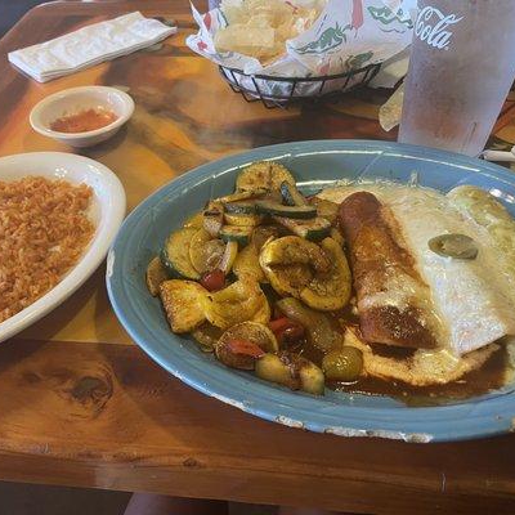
(1) The white paper napkin or the grilled yellow squash slice at [183, 304]: which one is farther away from the camera?
Solution: The white paper napkin.
(2) Camera distance of the small white bowl (m)?
Solution: 0.889 metres.
(3) Verify: the black wire basket at [295, 85] has smaller depth from the camera than the rolled tortilla at [385, 277]. Reply YES or NO.
Solution: NO.
(4) Does the spot at [161, 144] or the spot at [263, 228] sit farther from the camera?
Solution: The spot at [161, 144].
(5) dist the grilled yellow squash slice at [183, 304] to the black wire basket at [295, 85] (m)?
Solution: 0.300 metres.
(6) Give me the depth of the spot at [220, 143]. Measure in m.
Solution: 0.837 metres.
(7) How far are the rolled tortilla at [385, 277] and the small white bowl at [79, 104] from each other (m)?
Solution: 0.402 metres.
